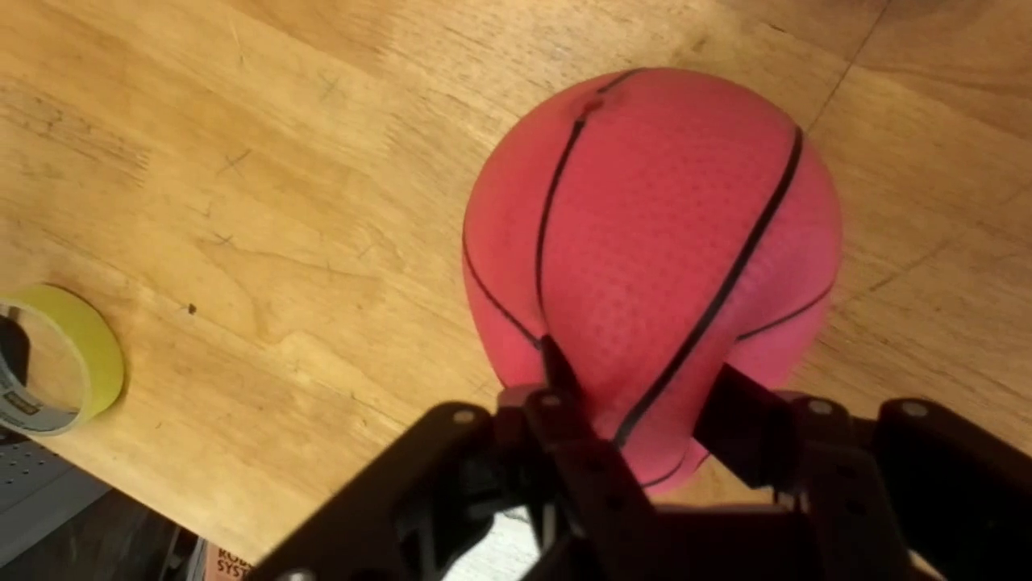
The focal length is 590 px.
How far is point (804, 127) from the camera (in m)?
0.216
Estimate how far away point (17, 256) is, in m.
0.330
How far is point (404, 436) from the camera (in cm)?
11.3
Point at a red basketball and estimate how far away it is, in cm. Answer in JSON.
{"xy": [654, 228], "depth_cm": 12.9}
